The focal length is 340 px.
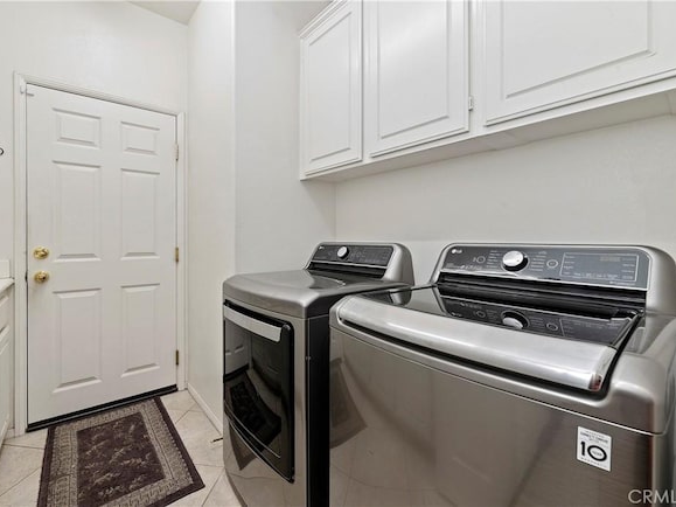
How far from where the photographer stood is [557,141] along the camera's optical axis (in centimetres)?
126

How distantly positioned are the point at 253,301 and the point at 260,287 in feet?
0.20

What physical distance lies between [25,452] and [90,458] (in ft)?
1.28

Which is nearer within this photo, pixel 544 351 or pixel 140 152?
pixel 544 351

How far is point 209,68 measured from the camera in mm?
2068

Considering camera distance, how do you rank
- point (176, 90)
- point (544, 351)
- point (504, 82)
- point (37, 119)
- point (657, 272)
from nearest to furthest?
point (544, 351) → point (657, 272) → point (504, 82) → point (37, 119) → point (176, 90)

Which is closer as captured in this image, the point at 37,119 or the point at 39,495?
the point at 39,495

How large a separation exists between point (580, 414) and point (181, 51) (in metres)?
2.99

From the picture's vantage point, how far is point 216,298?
6.62 ft

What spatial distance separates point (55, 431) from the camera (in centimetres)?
192

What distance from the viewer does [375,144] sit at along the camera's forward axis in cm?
156

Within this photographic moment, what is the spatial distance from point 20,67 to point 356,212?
2123 mm

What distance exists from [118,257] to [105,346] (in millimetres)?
591

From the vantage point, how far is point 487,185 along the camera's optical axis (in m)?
1.46

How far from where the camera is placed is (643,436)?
1.58 feet

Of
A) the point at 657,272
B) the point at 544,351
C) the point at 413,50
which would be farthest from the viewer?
the point at 413,50

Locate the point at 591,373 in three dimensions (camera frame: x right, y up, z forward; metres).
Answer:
(0.39, -0.18, 0.53)

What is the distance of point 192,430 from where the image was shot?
1.97 meters

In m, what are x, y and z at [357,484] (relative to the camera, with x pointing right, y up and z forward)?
(0.05, -0.63, 0.93)

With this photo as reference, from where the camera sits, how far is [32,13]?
194 centimetres

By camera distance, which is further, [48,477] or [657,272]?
[48,477]

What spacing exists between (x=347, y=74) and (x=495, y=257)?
113 cm

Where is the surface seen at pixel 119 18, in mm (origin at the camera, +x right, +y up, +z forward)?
(-1465, 1577, 2223)
